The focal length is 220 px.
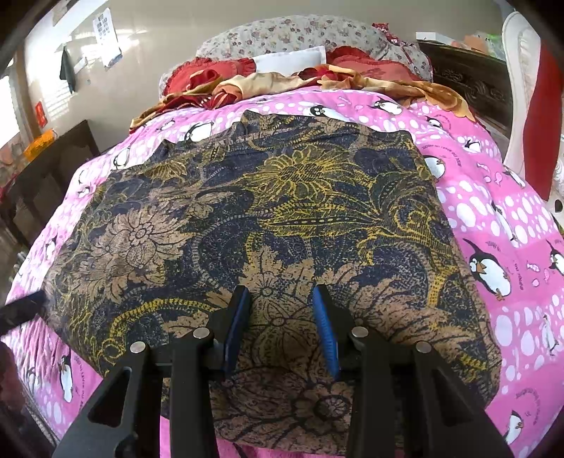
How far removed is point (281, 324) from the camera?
0.348ft

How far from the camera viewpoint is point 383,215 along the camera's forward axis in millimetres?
135

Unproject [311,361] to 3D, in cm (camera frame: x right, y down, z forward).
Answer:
(1.4, 6.0, 9.1)

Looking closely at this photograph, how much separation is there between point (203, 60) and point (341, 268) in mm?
1048

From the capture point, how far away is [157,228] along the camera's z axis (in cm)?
16.9

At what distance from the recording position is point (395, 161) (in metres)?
0.17

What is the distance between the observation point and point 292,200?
163 millimetres

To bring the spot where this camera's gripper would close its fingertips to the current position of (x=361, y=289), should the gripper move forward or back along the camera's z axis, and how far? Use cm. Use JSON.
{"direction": "back", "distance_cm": 2.6}

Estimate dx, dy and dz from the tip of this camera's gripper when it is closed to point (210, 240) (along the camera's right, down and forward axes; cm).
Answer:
(-5.3, -3.4, 2.0)

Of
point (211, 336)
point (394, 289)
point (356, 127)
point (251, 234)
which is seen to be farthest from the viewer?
point (356, 127)

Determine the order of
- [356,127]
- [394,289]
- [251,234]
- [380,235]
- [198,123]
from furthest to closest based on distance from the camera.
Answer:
[198,123] → [356,127] → [251,234] → [380,235] → [394,289]

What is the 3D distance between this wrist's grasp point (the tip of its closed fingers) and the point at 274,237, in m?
0.04

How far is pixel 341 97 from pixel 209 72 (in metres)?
0.32

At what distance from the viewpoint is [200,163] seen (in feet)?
0.75

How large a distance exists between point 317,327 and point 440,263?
0.07m

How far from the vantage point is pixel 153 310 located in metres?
0.11

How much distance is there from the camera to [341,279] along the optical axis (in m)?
0.11

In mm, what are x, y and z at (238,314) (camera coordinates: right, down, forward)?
(-20, 35, 92)

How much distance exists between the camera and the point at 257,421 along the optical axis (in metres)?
0.07

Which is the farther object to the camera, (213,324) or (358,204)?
(358,204)

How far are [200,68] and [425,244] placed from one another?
0.97m

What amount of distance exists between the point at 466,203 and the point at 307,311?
174 mm

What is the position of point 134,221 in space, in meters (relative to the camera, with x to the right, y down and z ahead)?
(-0.154, -0.016, 0.187)

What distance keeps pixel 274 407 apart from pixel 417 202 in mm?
152

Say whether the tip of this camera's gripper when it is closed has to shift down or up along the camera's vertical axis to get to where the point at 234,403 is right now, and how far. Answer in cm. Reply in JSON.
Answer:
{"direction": "down", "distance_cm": 4.3}

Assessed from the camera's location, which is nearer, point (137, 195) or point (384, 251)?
point (384, 251)
